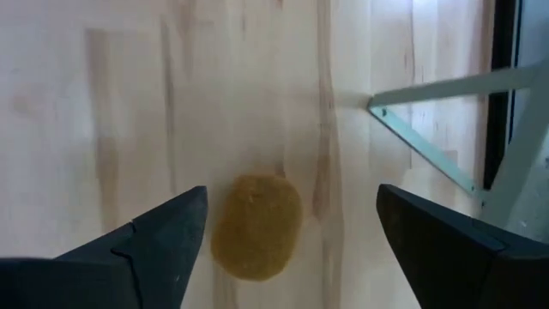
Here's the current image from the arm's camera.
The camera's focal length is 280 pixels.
Question: How far off are the gripper fingertips from the brown kiwi?
Answer: 8 cm

